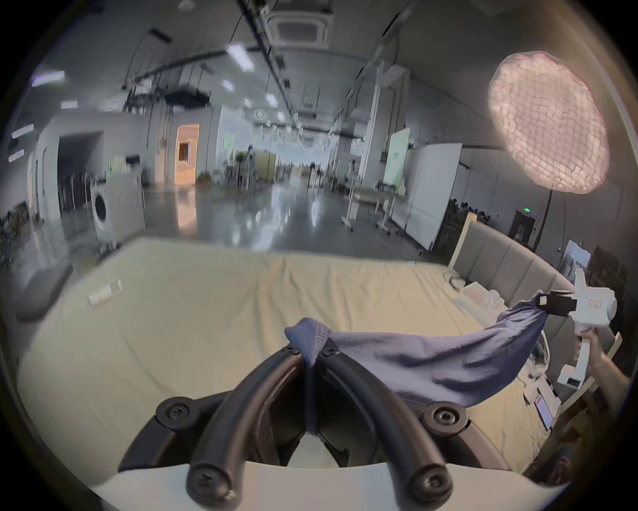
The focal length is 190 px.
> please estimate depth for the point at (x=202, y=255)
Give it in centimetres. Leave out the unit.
68
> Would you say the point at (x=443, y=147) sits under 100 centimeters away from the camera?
no
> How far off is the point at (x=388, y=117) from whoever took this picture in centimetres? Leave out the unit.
435
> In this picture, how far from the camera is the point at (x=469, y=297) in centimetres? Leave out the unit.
64
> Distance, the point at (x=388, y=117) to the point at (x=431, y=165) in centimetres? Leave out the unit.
308
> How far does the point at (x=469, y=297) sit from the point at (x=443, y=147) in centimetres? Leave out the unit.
284
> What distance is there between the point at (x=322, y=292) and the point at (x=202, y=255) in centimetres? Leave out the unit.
51
